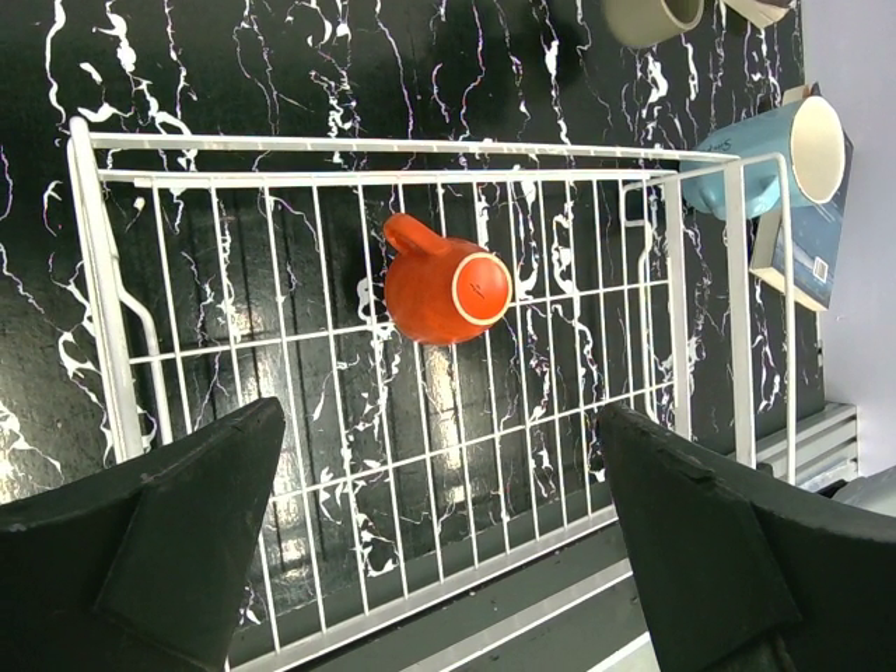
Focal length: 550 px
From the camera's view, is it untrue that the cup is not to the left of the light blue handled mug?
Yes
After spinning the image half a turn, is the light blue handled mug on the right-hand side?
No
If the camera fired its flash, would the cup catch less of that light than the light blue handled mug?
No
Leaving out the nearer of the light blue handled mug and the cup to the camera, is the light blue handled mug the one left?
Yes
